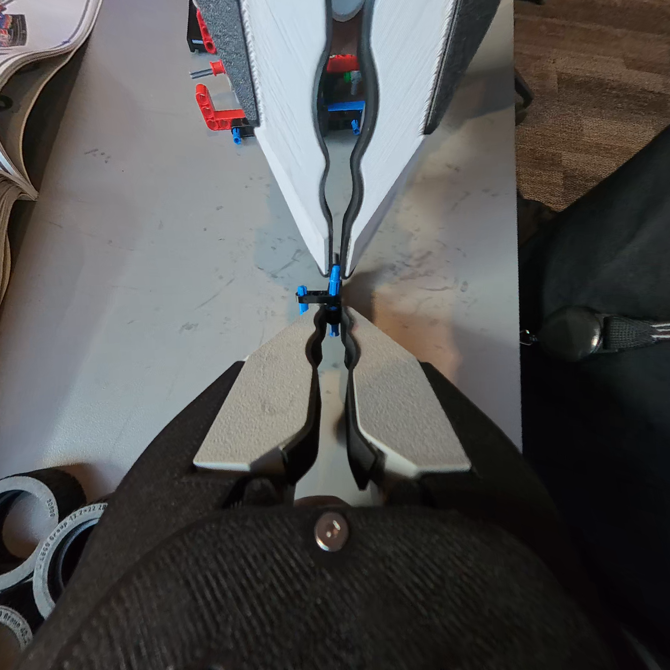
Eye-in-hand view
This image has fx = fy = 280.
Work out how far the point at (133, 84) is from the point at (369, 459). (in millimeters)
293 millimeters

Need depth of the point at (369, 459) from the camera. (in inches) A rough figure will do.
3 inches

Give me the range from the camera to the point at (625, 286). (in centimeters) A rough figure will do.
14 centimeters

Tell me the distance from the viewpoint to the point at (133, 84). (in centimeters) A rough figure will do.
20 centimeters

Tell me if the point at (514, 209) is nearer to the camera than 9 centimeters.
no

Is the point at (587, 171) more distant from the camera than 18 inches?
yes

